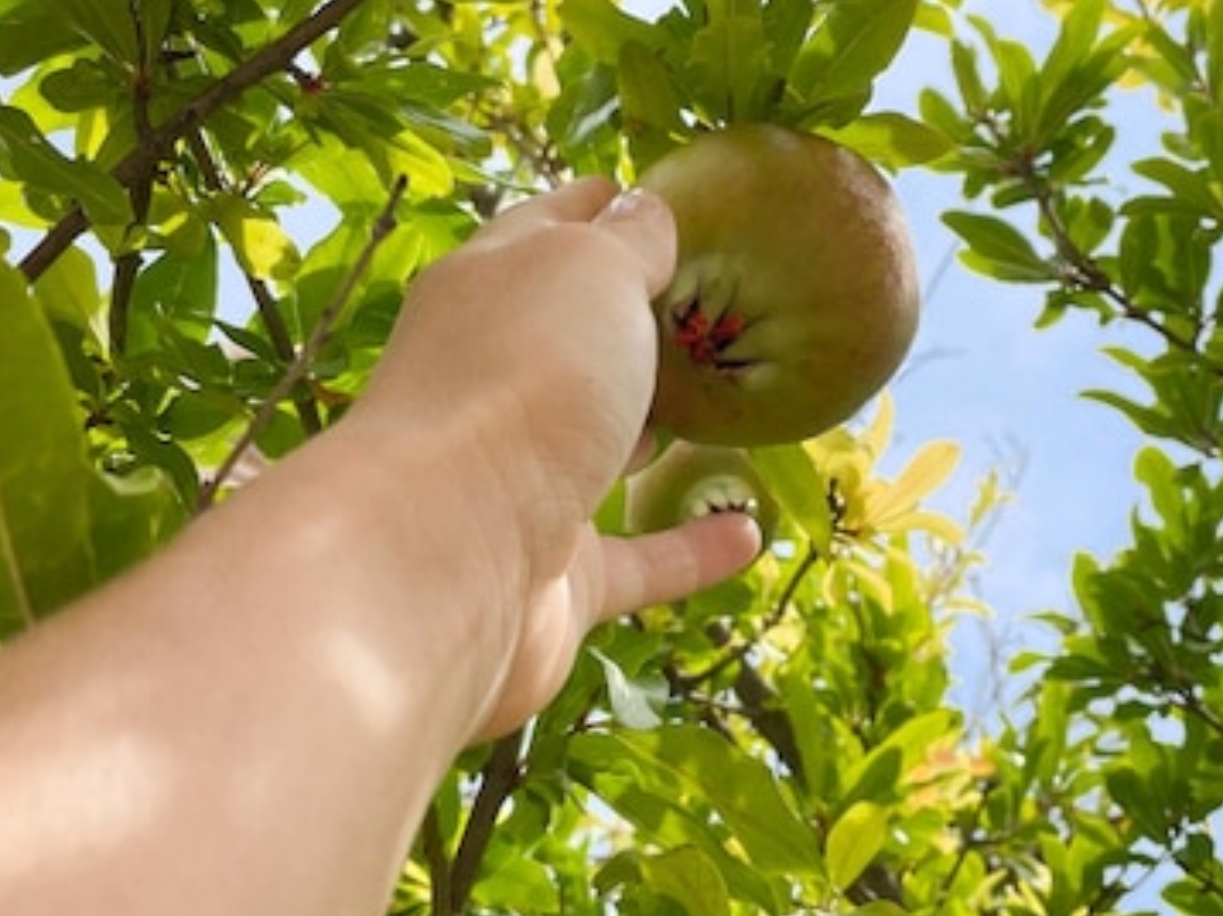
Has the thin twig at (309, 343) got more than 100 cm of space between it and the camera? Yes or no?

no

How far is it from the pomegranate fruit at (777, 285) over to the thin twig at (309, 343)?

approximately 13.0 cm

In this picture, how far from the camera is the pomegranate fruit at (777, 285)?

approximately 65.5 cm

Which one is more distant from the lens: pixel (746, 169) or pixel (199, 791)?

pixel (746, 169)

